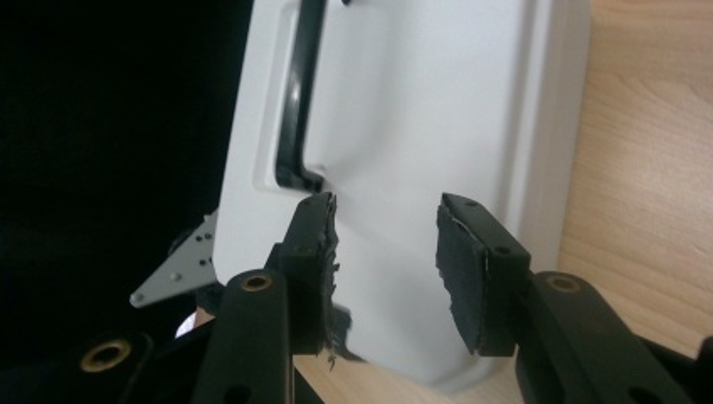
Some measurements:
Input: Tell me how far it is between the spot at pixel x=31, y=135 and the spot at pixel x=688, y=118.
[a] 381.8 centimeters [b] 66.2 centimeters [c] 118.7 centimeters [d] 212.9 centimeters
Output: [c] 118.7 centimeters
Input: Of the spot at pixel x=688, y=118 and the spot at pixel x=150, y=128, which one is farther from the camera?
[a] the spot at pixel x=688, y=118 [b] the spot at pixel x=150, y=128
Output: [b] the spot at pixel x=150, y=128
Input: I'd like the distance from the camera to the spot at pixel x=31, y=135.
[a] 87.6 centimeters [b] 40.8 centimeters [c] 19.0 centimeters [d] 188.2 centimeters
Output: [a] 87.6 centimeters
